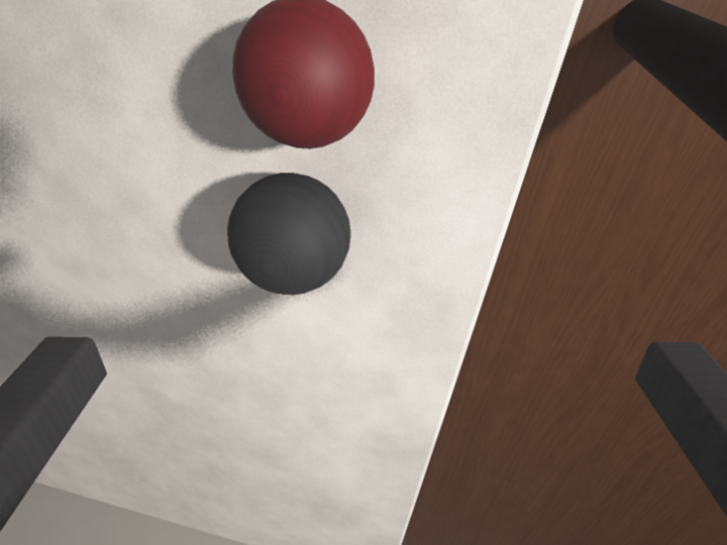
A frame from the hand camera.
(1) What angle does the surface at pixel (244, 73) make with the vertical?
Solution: 55 deg
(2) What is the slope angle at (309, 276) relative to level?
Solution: 37 deg
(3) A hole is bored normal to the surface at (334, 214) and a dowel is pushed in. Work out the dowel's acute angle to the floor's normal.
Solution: 84 deg
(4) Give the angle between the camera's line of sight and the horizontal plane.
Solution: 52 deg
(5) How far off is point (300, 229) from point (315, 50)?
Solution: 5.1 centimeters
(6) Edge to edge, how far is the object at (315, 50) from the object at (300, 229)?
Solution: 1.3 centimeters
